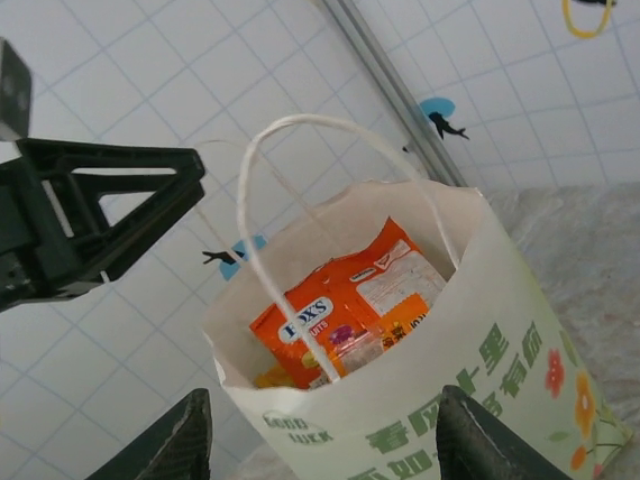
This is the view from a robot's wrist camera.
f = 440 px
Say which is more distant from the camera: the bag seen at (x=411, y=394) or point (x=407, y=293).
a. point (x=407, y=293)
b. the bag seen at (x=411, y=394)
a. point (x=407, y=293)
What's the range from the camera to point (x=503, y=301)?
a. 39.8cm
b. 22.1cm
b. 22.1cm
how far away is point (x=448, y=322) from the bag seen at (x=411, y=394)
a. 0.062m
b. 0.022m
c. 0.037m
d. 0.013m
c. 0.037m
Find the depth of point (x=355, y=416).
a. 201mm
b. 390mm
a. 201mm
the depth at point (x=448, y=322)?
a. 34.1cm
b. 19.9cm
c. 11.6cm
b. 19.9cm
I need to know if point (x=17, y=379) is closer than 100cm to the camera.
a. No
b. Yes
b. Yes
